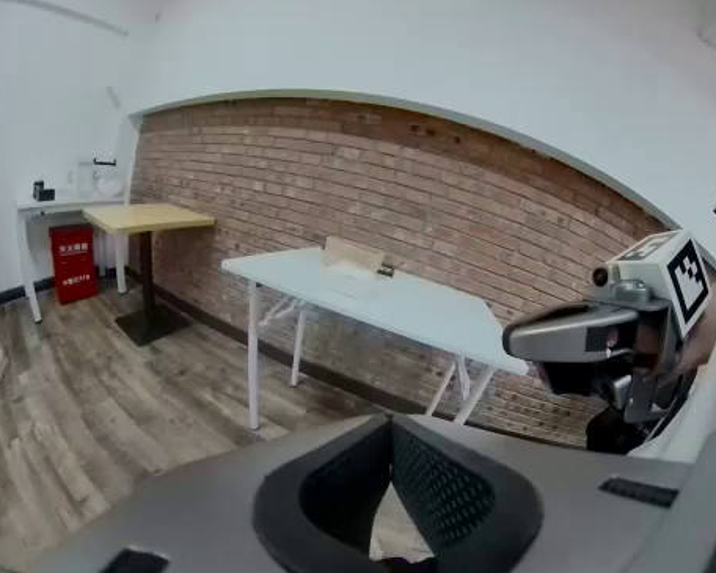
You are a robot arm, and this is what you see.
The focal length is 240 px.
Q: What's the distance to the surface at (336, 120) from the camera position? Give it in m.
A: Approximately 1.030 m.
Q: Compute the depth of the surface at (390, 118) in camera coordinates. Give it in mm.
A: That's 953 mm.
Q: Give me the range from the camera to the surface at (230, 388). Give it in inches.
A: The depth is 45.1 in.
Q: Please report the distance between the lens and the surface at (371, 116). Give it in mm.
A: Close to 978 mm.
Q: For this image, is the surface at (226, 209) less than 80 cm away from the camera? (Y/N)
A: N.
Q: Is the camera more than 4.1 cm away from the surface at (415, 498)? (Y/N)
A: Y.
